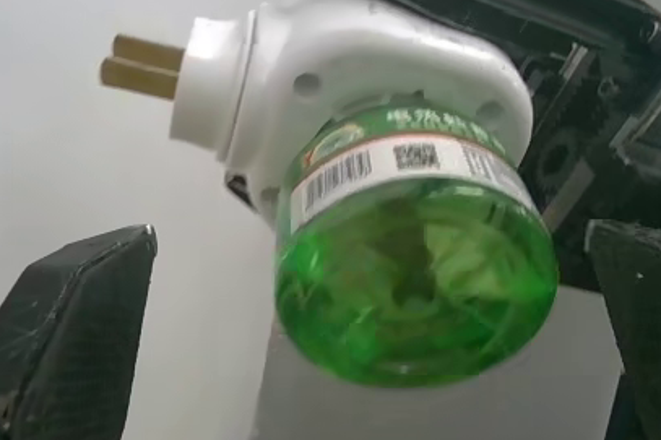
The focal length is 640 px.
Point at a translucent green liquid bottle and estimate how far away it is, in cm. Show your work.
Location: (465, 299)
Endpoints: (416, 107), (416, 385)
Size in the image = 385 - 107 = 278 px
Actual size ≈ 4.9 cm
Depth = focal length × actual size / size in the image = 640 × 4.9 / 278 = 11.3 cm
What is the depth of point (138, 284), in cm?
9.5
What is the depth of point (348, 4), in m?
0.118
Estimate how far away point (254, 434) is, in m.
0.729
